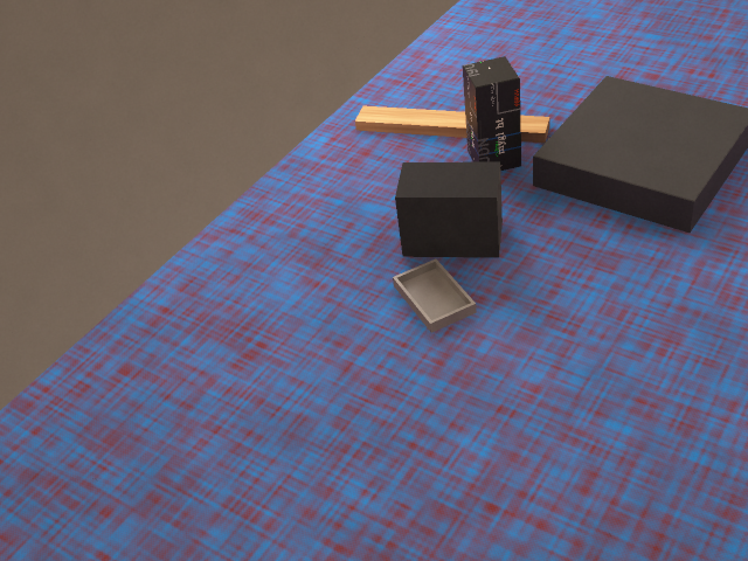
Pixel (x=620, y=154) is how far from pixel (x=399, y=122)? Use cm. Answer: 24.0 centimetres
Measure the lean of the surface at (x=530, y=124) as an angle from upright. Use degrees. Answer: 90 deg
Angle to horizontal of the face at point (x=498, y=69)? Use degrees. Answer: 0 deg
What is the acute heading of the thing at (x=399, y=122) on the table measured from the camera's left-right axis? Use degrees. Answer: 17 deg
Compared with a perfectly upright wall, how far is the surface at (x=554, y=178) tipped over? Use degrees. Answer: 0 deg
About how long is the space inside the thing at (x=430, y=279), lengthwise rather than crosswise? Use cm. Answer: 6.2 centimetres
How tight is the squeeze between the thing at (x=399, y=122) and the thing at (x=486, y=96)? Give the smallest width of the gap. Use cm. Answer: 0.4 centimetres
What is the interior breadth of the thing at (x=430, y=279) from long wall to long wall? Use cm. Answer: 3.7 centimetres
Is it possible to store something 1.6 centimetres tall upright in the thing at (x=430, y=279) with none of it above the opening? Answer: no
